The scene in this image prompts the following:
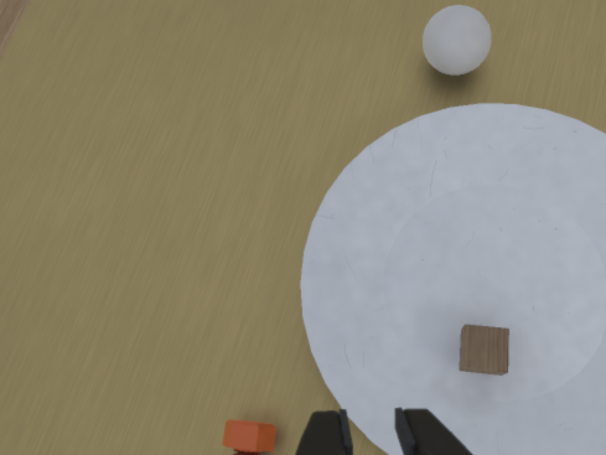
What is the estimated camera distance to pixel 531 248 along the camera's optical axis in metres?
0.35

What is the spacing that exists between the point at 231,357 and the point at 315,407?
58mm

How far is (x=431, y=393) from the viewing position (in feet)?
1.10

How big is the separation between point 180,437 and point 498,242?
21.7 centimetres

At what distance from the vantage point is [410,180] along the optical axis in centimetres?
37.0

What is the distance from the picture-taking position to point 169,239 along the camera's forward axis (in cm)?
39.2

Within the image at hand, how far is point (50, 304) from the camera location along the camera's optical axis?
0.39 metres

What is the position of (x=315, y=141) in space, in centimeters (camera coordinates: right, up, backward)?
(0.8, 5.6, -39.8)

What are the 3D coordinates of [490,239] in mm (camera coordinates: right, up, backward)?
(111, -7, -358)

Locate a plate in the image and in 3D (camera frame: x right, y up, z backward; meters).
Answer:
(521, 263), at (0.127, -0.021, -0.351)

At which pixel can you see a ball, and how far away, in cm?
[456, 40], 36.2 cm

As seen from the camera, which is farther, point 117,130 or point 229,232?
point 117,130

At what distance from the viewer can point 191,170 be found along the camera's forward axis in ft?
1.33

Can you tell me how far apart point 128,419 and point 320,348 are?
123mm

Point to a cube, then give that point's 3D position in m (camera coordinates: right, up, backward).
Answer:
[483, 350], at (0.095, -0.064, -0.318)

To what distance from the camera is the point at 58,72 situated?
44.5cm

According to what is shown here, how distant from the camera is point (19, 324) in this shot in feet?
1.28

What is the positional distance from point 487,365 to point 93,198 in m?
0.27
